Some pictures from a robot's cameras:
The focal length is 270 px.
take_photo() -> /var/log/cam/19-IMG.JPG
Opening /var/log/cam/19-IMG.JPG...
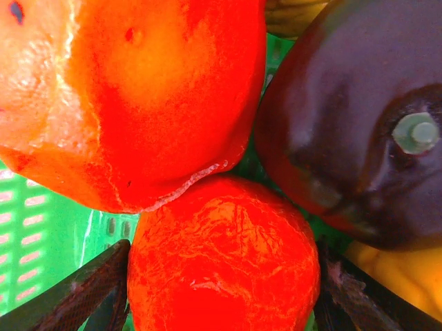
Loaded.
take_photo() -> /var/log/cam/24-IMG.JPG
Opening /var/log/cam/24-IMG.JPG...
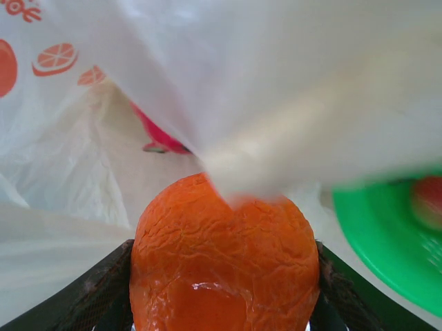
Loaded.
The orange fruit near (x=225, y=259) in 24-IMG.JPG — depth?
8 centimeters.

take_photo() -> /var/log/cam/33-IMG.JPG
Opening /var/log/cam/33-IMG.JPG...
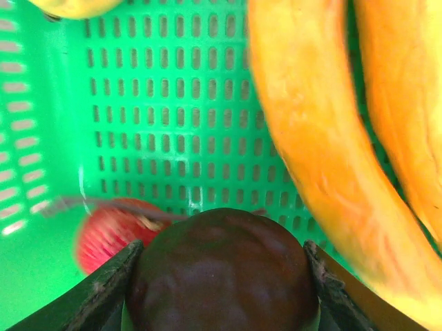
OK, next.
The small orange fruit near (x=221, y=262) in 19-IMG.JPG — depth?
6 centimeters.

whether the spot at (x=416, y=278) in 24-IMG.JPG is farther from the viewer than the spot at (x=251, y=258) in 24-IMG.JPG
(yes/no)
Yes.

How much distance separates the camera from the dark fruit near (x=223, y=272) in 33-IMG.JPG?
7 centimeters.

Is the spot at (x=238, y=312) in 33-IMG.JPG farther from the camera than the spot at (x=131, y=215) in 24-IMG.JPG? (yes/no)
No.

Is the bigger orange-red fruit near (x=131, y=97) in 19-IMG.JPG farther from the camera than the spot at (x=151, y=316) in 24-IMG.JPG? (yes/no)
No.

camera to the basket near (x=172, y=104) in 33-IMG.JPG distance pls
12 centimeters.

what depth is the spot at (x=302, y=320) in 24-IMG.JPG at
8 centimeters.

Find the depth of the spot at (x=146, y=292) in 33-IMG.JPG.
7 centimeters.

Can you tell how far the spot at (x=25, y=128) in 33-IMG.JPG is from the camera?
11 centimeters.

